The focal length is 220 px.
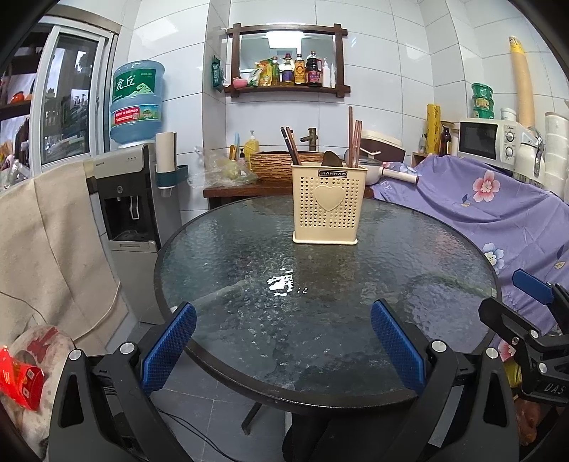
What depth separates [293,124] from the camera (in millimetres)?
1228

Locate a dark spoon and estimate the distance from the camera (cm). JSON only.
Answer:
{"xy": [333, 159], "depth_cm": 39.8}

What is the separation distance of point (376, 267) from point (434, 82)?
1.65 meters

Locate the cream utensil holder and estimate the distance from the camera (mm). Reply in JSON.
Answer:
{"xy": [325, 204], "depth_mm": 400}

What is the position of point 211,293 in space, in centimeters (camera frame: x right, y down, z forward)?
(-10.6, 7.9, 30.0)

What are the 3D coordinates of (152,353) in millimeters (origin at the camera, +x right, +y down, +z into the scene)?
(-51, 44, 65)

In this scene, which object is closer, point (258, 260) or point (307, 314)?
point (307, 314)

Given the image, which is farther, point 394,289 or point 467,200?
point 467,200

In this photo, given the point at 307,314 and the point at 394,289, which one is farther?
the point at 394,289

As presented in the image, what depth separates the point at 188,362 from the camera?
0.86 metres

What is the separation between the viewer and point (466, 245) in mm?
422

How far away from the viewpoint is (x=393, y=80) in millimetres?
1051

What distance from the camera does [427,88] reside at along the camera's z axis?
1.04 m

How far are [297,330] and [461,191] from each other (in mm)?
1047

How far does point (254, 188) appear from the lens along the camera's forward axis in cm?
94.8

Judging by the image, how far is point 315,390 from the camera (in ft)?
0.55

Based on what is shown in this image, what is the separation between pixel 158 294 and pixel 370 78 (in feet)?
5.17

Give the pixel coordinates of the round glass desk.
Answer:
[221, 256]

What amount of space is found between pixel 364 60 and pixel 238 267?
59.69 inches

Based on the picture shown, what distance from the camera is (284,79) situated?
1030 millimetres
